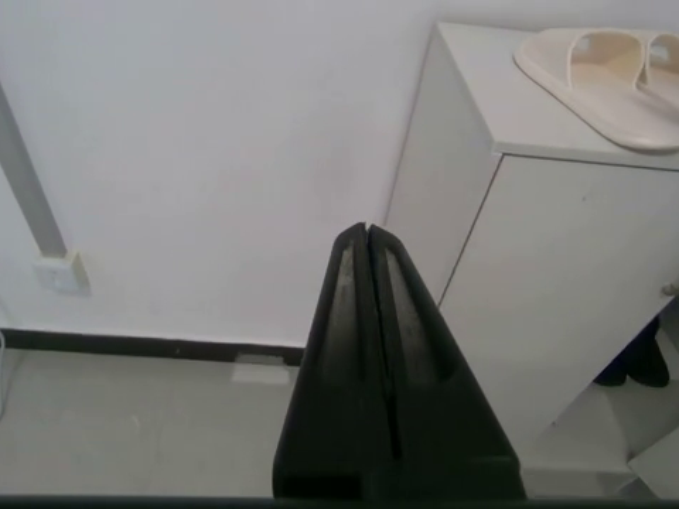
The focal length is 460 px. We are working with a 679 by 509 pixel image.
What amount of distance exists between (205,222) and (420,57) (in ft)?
0.968

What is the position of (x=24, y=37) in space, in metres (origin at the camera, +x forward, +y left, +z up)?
(0.401, 0.276, 0.190)

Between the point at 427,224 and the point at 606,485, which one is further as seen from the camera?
the point at 606,485

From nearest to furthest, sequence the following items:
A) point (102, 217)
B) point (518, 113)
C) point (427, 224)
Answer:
1. point (518, 113)
2. point (427, 224)
3. point (102, 217)

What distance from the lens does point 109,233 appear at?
1.815ft

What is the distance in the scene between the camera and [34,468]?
603 millimetres

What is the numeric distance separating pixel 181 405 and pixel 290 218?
0.349m

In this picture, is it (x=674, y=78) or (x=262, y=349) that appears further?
(x=262, y=349)

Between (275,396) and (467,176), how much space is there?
1.729ft

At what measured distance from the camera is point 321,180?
501 mm

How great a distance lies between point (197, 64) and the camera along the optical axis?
1.367 ft

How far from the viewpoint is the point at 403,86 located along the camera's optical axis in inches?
16.97

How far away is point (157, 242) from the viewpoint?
562 mm

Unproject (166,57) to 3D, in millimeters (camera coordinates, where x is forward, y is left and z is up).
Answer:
(412, 155, 176)

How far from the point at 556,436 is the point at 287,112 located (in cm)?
53.7

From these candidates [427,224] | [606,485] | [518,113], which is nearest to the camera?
[518,113]

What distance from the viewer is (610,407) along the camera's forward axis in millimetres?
652

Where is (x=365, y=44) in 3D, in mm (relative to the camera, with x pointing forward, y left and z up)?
(407, -22, 183)

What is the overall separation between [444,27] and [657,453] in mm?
545

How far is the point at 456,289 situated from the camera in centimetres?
31.3

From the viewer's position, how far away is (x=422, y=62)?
1.367 ft

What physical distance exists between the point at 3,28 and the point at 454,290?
0.436 metres

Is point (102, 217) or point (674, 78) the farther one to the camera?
point (102, 217)
